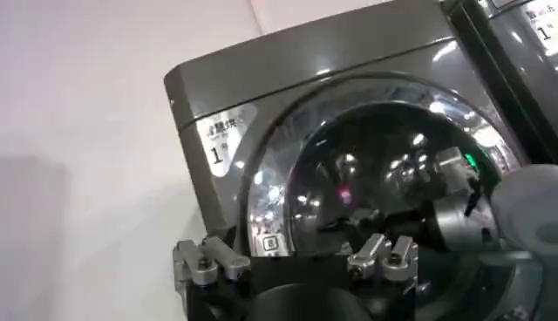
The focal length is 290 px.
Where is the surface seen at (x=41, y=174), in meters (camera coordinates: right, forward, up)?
(-1.058, 1.266, -0.043)

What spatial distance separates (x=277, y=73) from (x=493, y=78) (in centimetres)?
54.6

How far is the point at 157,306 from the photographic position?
116.9cm

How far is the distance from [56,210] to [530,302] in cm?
159.5

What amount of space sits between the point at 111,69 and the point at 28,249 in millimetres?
874

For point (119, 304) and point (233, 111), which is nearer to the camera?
point (233, 111)

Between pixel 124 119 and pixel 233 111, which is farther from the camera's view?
pixel 124 119

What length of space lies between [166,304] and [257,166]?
37.07 inches

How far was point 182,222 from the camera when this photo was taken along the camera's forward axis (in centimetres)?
125.8

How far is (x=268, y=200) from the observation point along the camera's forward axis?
0.54 meters

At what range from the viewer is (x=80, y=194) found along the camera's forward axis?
1.26m

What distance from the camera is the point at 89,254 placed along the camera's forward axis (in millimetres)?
1201

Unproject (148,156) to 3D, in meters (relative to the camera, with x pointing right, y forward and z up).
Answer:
(-0.601, 1.316, 0.035)

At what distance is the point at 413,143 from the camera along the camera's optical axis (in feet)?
2.01

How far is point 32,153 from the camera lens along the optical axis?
4.215 ft

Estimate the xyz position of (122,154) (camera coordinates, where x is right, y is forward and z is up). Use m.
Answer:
(-0.720, 1.310, 0.043)

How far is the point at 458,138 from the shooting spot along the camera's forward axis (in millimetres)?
600

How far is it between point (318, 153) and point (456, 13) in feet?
1.82

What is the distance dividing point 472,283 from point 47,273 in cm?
148.0

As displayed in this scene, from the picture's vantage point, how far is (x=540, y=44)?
664mm

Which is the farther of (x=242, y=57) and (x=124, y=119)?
(x=124, y=119)
